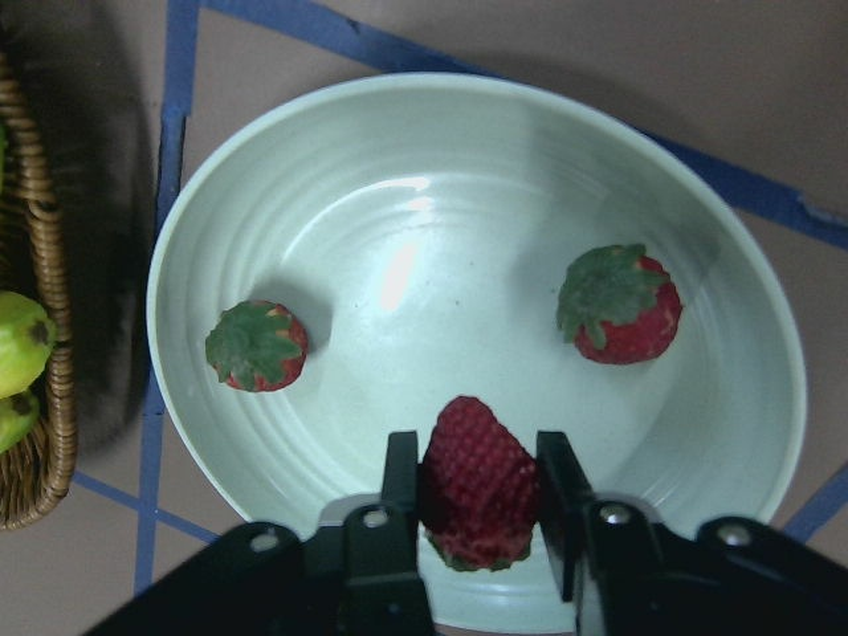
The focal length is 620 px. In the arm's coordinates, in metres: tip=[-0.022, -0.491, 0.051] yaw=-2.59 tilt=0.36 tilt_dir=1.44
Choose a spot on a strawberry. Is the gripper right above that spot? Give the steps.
Strawberry: at (478, 473)
Spot straight below the gripper: (478, 466)
Offset right in the image: about 0.003 m
Offset up in the image: about 0.014 m
Image right, in the arm's axes = (cos(yaw), sin(yaw)) = (cos(-2.59), sin(-2.59)) = (-0.852, -0.524)
Image up, in the arm's axes = (-sin(yaw), cos(yaw)) = (0.524, -0.852)
Move = offset right * image right + offset up * image up = 0.003 * (-0.852, -0.524) + 0.014 * (0.524, -0.852) = (0.005, -0.013) m
New position = tip + move = (-0.022, -0.491) + (0.005, -0.013) = (-0.017, -0.504) m
Distance to move = sqrt(0.005^2 + (-0.013)^2) = 0.014 m
Lined up (within 0.02 m)? 0.014 < 0.02, so yes
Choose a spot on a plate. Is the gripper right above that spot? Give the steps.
Plate: at (416, 211)
Spot straight below the gripper: (478, 466)
Offset right in the image: about -0.027 m
Offset up in the image: about 0.054 m
Image right, in the arm's axes = (cos(yaw), sin(yaw)) = (cos(-2.59), sin(-2.59)) = (-0.852, -0.524)
Image up, in the arm's axes = (-sin(yaw), cos(yaw)) = (0.524, -0.852)
Move = offset right * image right + offset up * image up = -0.027 * (-0.852, -0.524) + 0.054 * (0.524, -0.852) = (0.051, -0.032) m
New position = tip + move = (-0.022, -0.491) + (0.051, -0.032) = (0.029, -0.523) m
Distance to move = sqrt(0.051^2 + (-0.032)^2) = 0.060 m
Lined up (within 0.02 m)? 0.060 >= 0.02, so no
